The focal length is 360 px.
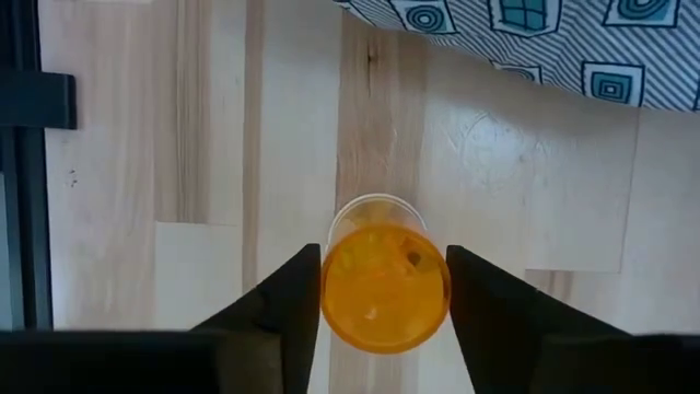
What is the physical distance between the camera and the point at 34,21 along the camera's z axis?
164 millimetres

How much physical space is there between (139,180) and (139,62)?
5.4cm

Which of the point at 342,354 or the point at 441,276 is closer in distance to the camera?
the point at 441,276

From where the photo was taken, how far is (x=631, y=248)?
0.527ft

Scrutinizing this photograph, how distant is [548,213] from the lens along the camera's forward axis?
0.529ft

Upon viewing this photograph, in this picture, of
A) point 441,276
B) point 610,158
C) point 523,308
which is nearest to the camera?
point 523,308

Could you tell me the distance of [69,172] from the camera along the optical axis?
0.172m

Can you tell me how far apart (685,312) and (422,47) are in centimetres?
16.9

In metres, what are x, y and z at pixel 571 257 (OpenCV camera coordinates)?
(0.101, 0.027, 0.162)

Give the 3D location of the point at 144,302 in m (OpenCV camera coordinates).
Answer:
(-0.102, 0.052, 0.177)

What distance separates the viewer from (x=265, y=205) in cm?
16.8

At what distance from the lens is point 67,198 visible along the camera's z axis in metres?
0.173

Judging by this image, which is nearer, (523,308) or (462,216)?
(523,308)

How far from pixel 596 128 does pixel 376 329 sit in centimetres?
13.6

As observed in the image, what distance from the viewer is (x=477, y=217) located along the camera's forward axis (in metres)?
0.163

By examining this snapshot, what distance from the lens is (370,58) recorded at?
0.158 meters

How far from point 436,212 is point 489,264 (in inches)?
2.92
